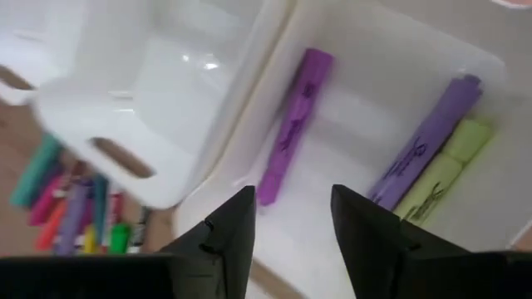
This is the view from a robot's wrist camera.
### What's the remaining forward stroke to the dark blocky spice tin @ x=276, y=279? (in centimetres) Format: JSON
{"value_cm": null}

### Give a pixel on any bin, and its distance along the optical axis in centimetres. Format: JSON
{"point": [514, 124], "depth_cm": 16.3}

### Does this frame include the loose markers? Format: JSON
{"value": true}

